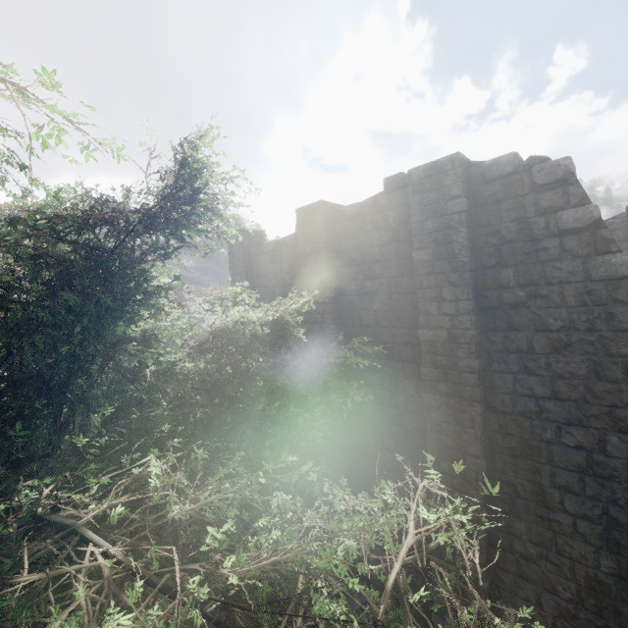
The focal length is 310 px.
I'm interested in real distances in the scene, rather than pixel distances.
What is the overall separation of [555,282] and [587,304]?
66cm

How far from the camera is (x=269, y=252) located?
510 inches

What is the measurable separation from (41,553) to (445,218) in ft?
26.6

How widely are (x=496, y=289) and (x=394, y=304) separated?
2592 mm

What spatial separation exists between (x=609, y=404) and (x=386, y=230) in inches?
243

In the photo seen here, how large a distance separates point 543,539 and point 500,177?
25.9 ft

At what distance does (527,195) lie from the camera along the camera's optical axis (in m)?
6.52

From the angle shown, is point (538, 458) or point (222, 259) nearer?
point (538, 458)

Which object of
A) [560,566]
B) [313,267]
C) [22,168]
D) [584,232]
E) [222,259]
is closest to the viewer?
[22,168]

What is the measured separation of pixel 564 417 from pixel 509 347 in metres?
1.65

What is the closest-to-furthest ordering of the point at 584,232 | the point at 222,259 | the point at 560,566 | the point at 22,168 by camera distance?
the point at 22,168 → the point at 584,232 → the point at 560,566 → the point at 222,259

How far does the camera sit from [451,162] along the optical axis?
7133 millimetres

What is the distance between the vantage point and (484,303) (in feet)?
23.8

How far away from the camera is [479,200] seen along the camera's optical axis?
7.16 metres

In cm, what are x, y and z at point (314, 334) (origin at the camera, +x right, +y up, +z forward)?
(2, -69, 1079)

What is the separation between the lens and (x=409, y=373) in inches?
345

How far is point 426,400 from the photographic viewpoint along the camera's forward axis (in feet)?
26.3

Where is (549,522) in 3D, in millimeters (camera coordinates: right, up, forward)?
(5023, -4456, 6711)

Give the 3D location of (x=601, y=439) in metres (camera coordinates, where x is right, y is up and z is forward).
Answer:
(5.50, -2.39, 6.00)

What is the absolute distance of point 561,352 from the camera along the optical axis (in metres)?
6.33

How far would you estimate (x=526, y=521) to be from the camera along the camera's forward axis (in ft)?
23.0

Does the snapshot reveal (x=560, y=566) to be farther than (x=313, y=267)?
No

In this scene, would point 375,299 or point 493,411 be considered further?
point 375,299
